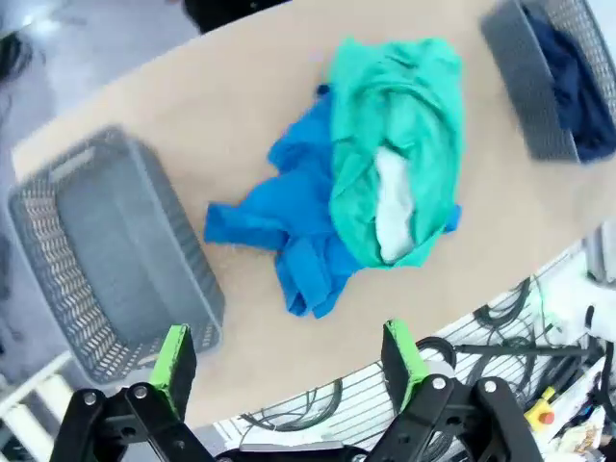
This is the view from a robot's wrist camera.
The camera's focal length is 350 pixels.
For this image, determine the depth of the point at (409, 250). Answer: 43.7 centimeters
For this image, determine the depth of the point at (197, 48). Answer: 45.7 centimeters
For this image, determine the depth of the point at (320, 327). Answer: 54.1 centimeters
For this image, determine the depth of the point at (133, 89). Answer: 45.5 centimeters
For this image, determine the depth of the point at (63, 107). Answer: 119.8 centimeters
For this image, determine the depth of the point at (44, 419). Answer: 137.4 centimeters
